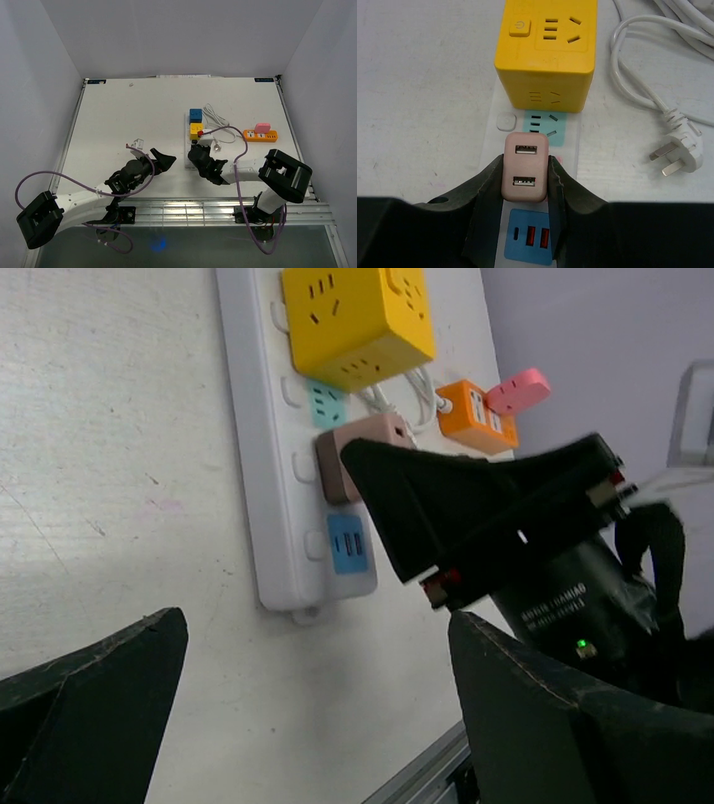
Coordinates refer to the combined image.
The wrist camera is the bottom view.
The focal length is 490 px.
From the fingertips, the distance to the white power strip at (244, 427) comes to 14 cm.
